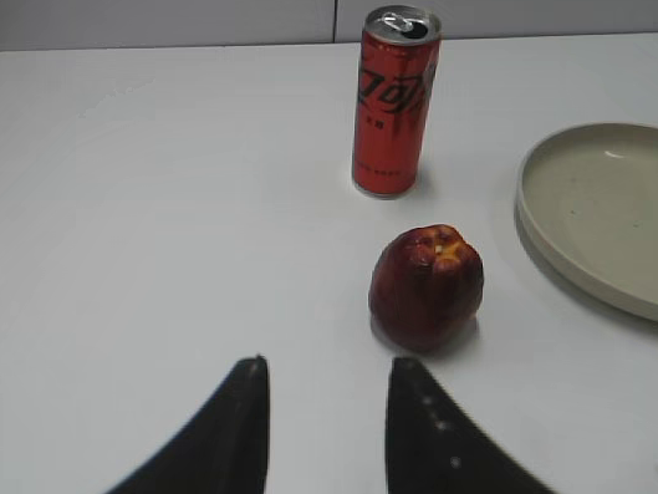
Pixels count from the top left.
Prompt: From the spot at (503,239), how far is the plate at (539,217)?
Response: 3.2 centimeters

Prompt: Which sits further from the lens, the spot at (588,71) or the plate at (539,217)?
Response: the spot at (588,71)

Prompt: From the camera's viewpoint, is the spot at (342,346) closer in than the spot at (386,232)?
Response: yes

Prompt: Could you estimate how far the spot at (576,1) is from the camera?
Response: 65.7 centimeters

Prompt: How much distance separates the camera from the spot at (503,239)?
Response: 45.4 centimeters

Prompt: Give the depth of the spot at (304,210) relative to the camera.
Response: 47.5 centimeters

